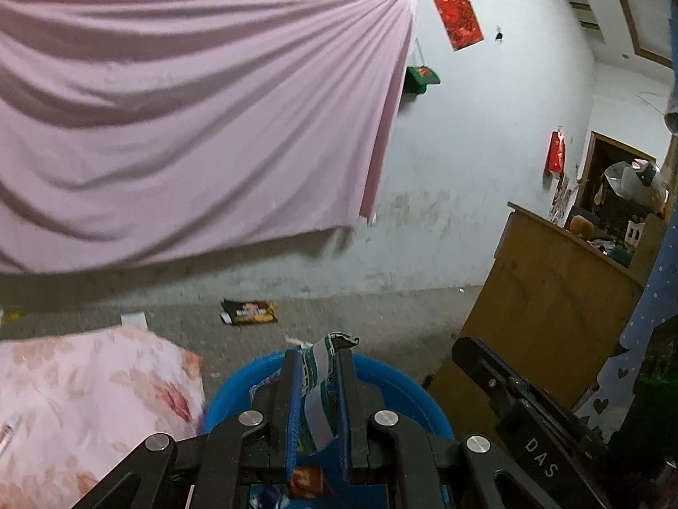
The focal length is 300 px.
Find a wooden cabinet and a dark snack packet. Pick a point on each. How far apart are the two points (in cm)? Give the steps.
Wooden cabinet: at (546, 305), depth ≈ 52.4 cm
Dark snack packet: at (249, 312), depth ≈ 116.2 cm
Offset across the image ≈ 76.5 cm
Depth offset = 116.2 - 52.4 = 63.8 cm
Total distance = √(offset across the image² + depth offset²) = √(76.5² + 63.8²) = 99.6 cm
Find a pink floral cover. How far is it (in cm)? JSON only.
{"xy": [66, 394], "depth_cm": 17.8}
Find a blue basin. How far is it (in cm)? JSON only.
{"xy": [417, 396], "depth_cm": 33.9}
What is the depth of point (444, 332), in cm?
138.3
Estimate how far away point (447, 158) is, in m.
1.322
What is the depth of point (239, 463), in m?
0.059
